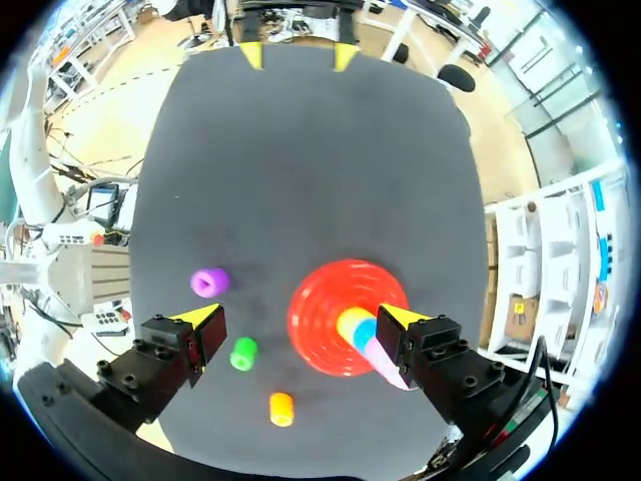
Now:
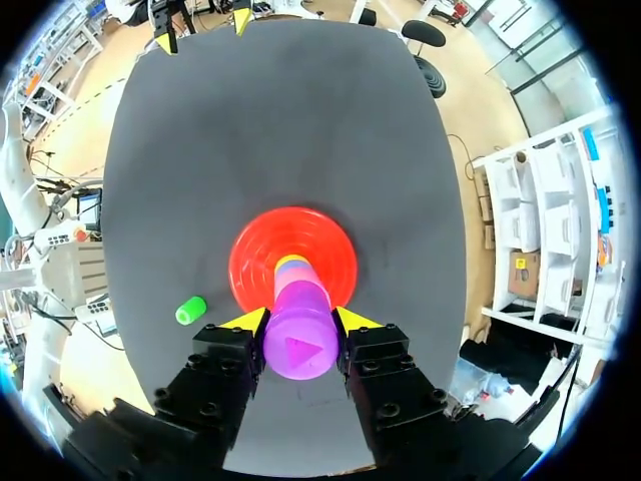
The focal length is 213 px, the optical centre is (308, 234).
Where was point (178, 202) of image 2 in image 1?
[234, 237]
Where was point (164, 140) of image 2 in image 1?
[218, 161]
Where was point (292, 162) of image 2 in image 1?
[359, 214]
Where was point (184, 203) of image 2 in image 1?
[241, 239]
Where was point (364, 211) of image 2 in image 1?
[415, 267]
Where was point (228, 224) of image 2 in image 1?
[291, 269]
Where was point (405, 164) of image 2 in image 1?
[450, 224]
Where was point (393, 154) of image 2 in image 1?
[442, 214]
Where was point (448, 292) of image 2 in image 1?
[468, 336]
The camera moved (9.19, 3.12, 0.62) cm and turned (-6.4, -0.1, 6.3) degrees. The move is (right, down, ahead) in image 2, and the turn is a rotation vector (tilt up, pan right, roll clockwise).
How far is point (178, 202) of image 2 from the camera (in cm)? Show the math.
Same point in image 1: (234, 237)
Lens distortion: too large to triangulate
Depth ≈ 27.3 cm
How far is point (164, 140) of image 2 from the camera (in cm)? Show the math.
Same point in image 1: (218, 161)
Lens distortion: too large to triangulate
Depth ≈ 27.1 cm
